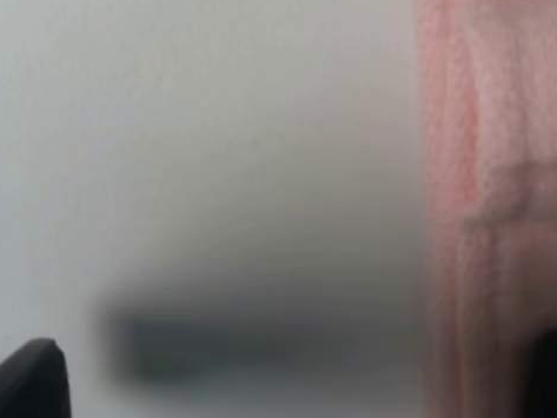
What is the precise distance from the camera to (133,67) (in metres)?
0.110

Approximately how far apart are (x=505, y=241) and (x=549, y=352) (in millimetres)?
17

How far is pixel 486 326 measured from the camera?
0.117m

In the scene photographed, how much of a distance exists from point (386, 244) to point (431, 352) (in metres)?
0.023

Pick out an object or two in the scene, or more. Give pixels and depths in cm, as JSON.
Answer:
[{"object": "pink towel", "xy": [525, 171], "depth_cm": 10.5}]

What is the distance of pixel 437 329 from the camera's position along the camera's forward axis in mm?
125

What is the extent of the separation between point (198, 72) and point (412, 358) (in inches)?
2.47

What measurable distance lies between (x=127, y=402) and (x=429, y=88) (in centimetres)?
8.2

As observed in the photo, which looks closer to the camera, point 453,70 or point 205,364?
point 453,70

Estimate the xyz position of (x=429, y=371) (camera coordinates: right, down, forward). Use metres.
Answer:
(0.027, 0.029, 0.129)

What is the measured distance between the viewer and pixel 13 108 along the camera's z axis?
0.376 ft

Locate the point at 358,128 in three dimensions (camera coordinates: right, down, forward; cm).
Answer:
(1.2, -1.2, 11.0)

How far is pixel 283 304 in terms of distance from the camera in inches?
4.98

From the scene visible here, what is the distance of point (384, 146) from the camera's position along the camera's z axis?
0.111 meters

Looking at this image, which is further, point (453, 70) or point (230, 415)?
point (230, 415)

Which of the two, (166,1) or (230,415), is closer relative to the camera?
(166,1)

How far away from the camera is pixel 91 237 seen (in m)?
0.124

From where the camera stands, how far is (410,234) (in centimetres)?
11.8
